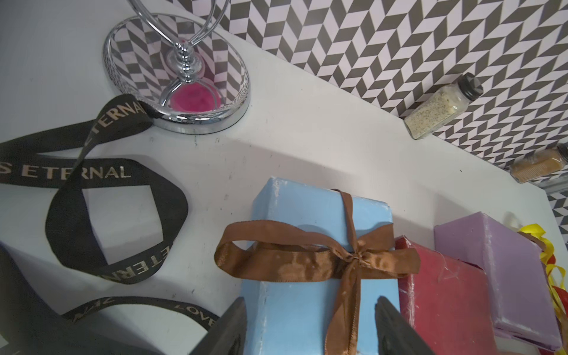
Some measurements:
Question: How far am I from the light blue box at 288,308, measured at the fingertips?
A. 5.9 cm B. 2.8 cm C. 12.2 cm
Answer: A. 5.9 cm

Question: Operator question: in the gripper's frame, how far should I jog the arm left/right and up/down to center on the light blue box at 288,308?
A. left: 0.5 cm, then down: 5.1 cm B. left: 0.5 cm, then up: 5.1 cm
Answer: A. left: 0.5 cm, then down: 5.1 cm

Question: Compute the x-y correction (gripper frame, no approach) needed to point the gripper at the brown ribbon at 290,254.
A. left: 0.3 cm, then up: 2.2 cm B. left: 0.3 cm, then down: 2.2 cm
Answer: B. left: 0.3 cm, then down: 2.2 cm

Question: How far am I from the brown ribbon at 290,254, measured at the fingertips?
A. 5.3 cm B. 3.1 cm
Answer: A. 5.3 cm

